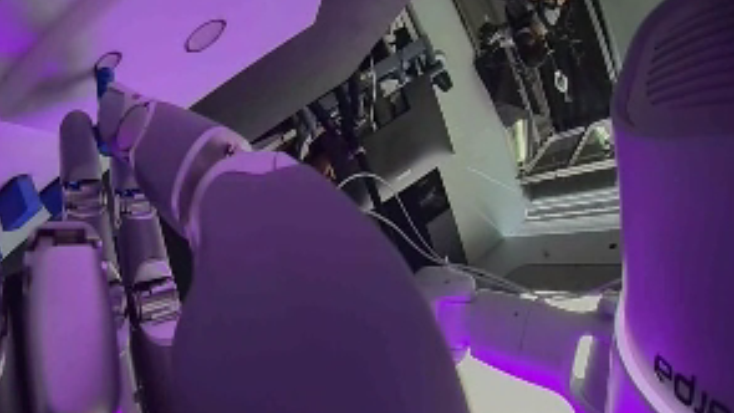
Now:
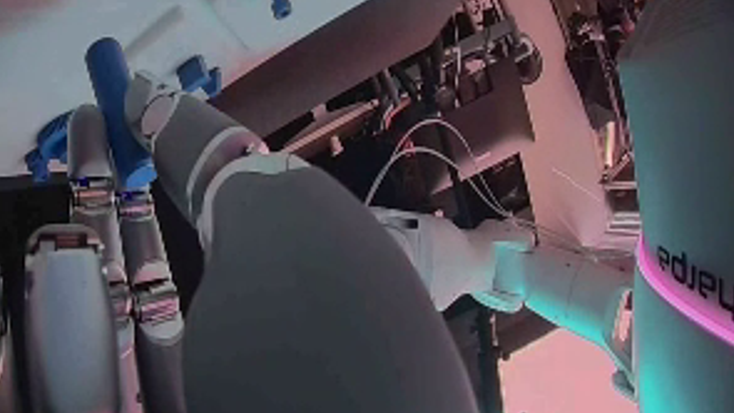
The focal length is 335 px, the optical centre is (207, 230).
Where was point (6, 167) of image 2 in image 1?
out of view
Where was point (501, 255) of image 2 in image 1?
[442, 310]
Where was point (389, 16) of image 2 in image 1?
[303, 60]
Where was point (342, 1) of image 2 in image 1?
[238, 56]
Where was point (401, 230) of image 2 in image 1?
hidden
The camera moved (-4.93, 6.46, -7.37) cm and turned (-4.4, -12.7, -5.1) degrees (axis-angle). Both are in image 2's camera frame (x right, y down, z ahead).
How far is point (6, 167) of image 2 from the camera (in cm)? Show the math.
Same point in image 1: out of view, so can't triangulate
Estimated depth ≈ 26.1 cm
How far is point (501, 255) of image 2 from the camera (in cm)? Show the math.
Same point in image 1: (442, 310)
Lens distortion: too large to triangulate
Estimated depth ≈ 39.6 cm
